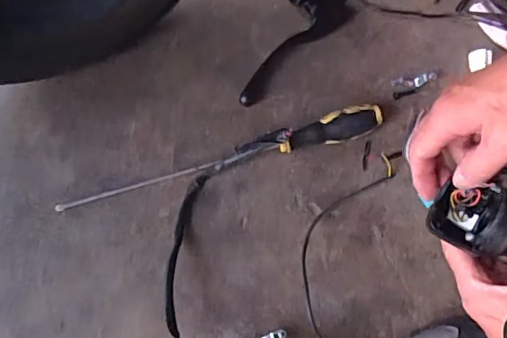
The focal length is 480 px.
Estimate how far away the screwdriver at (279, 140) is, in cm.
49.0
